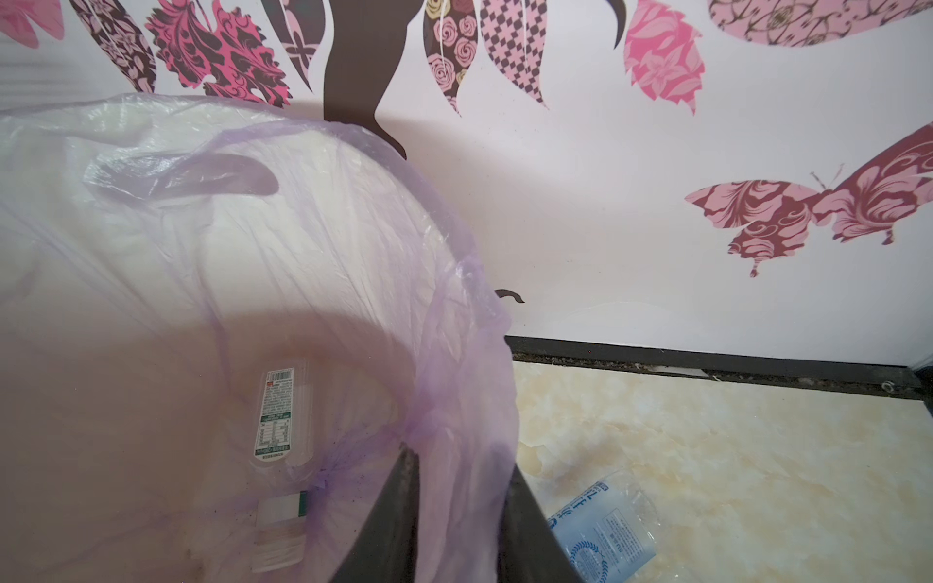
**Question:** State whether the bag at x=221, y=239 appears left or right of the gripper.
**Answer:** Left.

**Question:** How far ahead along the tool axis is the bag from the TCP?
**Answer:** 13.9 cm.

